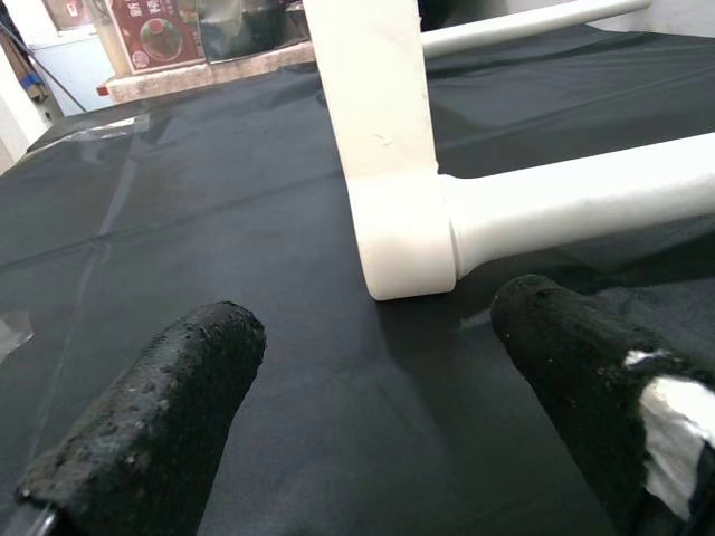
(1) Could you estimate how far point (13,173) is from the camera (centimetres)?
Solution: roughly 45.1cm
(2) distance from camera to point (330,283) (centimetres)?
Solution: roughly 21.0cm
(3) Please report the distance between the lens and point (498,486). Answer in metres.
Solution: roughly 0.120m
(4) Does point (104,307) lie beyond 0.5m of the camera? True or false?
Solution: false
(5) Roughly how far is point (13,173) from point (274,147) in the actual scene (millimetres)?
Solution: roughly 275mm
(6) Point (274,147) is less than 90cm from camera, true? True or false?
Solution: true
